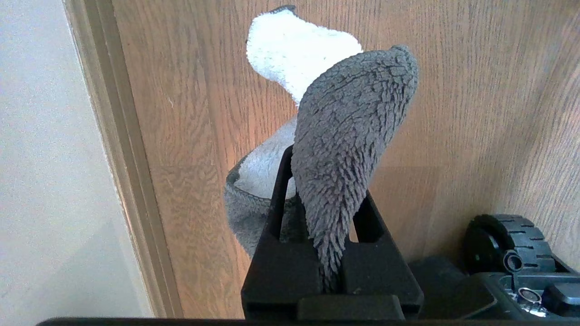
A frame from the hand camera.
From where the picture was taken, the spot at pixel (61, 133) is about 33.1 centimetres away.
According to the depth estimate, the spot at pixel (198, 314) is 64.4 centimetres from the camera.
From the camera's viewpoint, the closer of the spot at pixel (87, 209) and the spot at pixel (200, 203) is the spot at pixel (87, 209).
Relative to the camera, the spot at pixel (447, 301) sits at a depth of 36.6 centimetres.
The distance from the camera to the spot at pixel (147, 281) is 51.3 centimetres.
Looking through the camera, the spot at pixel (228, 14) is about 40.1 centimetres away.
